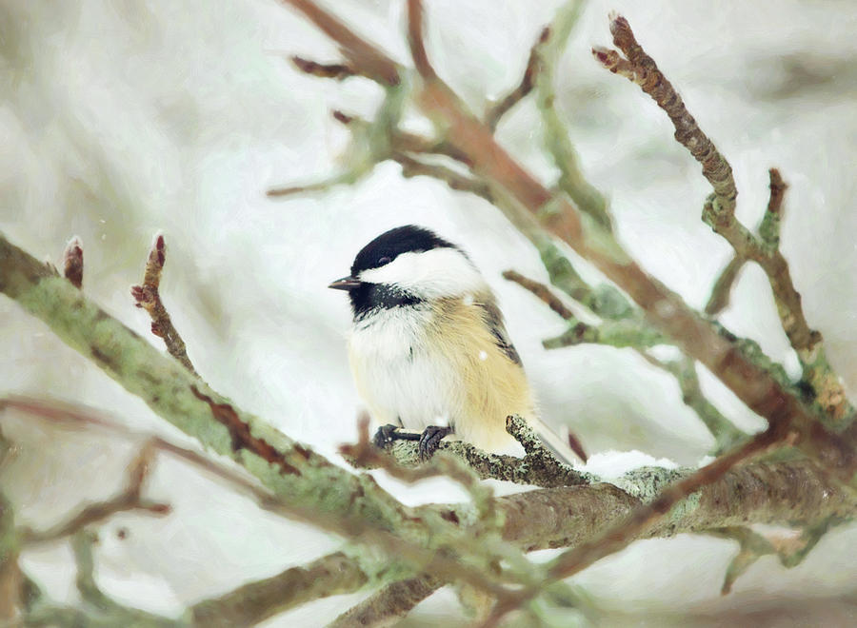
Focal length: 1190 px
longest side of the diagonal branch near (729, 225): 12.5 centimetres
